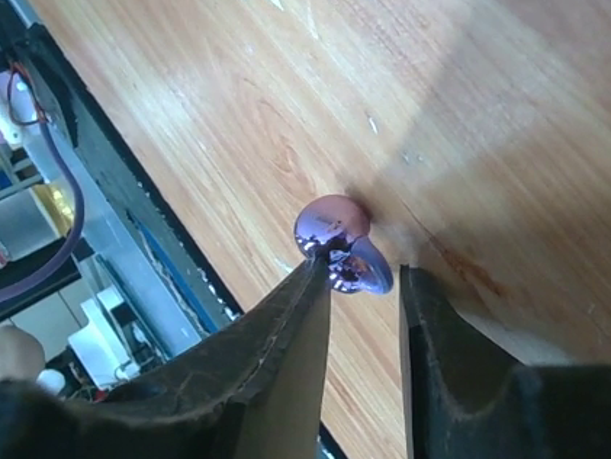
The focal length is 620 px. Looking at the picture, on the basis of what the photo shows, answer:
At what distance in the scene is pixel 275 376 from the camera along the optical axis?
8.8cm

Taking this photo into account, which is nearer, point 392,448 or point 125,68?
point 392,448

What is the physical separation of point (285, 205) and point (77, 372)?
102.9cm

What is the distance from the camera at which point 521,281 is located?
115 mm

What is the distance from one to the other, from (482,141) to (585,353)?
4.4cm

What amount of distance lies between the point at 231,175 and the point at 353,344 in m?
0.075

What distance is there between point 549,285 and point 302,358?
4.6 cm

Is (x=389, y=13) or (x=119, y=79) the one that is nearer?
(x=389, y=13)

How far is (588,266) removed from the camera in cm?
9.7

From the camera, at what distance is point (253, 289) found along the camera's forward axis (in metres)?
0.290

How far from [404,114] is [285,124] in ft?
0.180

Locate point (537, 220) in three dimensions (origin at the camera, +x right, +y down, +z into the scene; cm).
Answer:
(4.0, -0.2, 10.2)

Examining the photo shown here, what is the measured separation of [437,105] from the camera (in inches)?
4.29

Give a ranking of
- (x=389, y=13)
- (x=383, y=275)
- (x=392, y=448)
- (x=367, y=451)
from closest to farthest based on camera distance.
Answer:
(x=389, y=13) → (x=383, y=275) → (x=392, y=448) → (x=367, y=451)

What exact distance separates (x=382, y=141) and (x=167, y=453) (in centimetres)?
9.2

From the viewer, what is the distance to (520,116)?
0.093 meters

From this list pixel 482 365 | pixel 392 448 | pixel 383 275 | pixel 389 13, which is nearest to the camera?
pixel 482 365

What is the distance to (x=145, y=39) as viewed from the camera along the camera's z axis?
0.231 m

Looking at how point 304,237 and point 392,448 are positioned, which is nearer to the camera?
point 304,237

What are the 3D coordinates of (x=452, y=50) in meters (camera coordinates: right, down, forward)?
(0.024, -0.029, 0.098)

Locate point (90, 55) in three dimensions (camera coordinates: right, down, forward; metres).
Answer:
(-0.104, -0.085, 0.317)

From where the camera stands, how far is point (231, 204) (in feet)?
0.820

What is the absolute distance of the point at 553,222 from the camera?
9.9 centimetres
